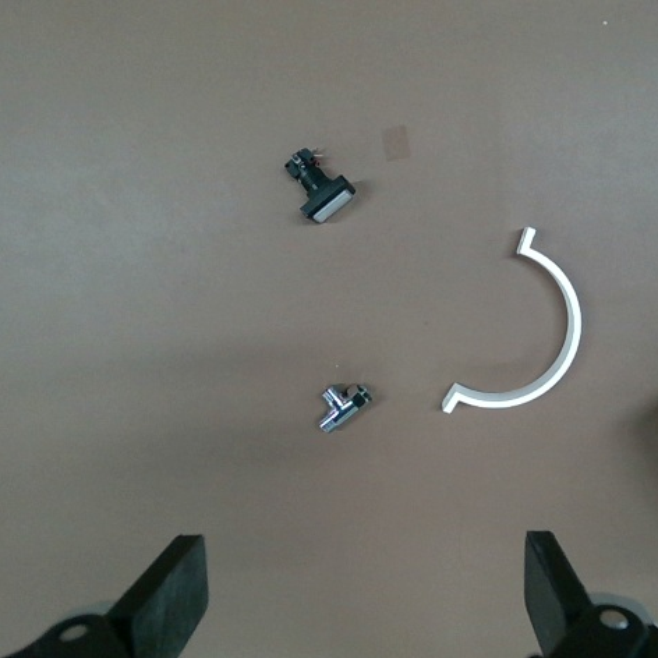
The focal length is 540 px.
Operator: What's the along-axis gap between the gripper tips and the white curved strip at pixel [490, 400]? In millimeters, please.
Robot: Approximately 365 mm.
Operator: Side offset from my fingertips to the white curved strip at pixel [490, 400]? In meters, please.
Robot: Close to 0.095 m to the right.
